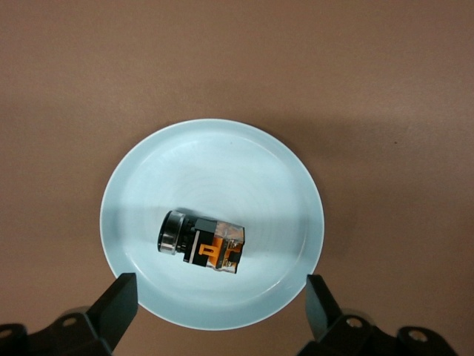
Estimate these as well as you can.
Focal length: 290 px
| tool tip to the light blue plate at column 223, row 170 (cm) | 10.5 |
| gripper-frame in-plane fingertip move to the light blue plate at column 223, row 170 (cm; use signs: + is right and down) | [-0.3, -6.4] |
